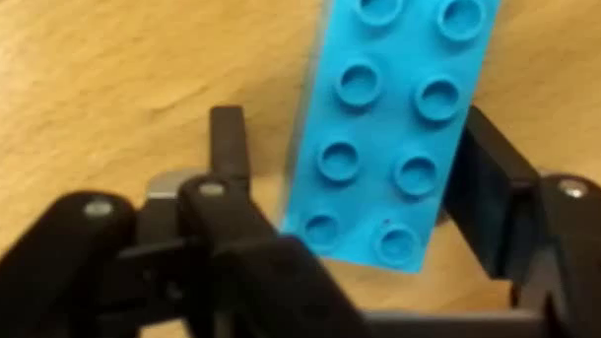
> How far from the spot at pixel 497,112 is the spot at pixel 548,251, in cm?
8 cm or so.
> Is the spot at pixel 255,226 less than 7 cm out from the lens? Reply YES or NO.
NO
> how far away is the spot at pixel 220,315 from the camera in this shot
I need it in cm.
About 11 cm.
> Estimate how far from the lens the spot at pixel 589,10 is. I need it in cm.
18 cm.
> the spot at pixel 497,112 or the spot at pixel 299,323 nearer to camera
That would be the spot at pixel 299,323.
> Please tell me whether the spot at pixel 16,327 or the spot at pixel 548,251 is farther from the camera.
That would be the spot at pixel 548,251.
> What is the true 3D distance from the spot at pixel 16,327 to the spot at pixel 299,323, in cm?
Best guess: 3 cm.
